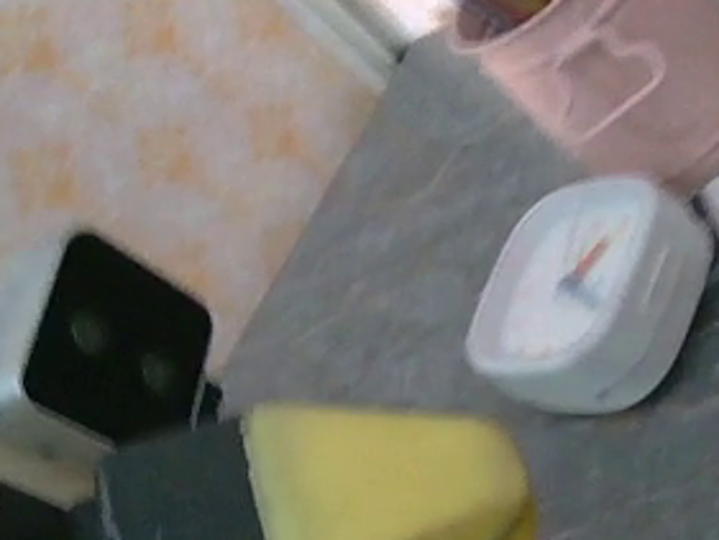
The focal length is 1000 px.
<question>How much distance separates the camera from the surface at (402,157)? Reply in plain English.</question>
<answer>It's 27.2 inches away.</answer>
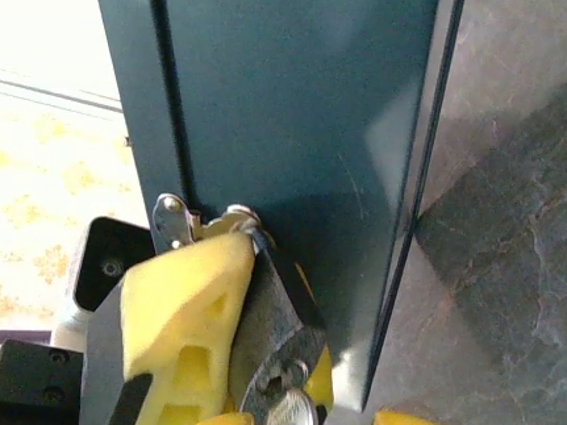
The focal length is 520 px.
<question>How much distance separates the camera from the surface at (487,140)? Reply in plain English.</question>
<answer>It's 9.0 inches away.</answer>
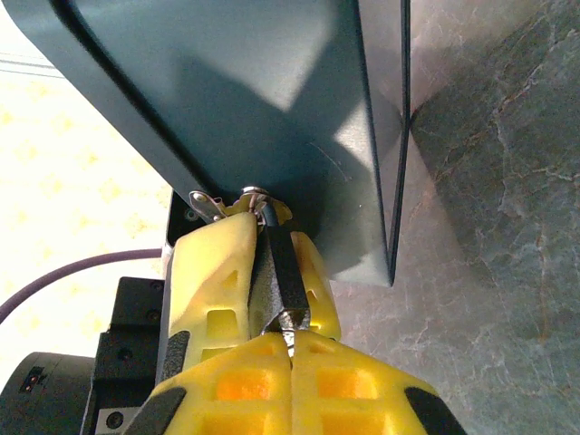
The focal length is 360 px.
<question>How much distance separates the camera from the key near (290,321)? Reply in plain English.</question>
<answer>It's 3.5 inches away.</answer>
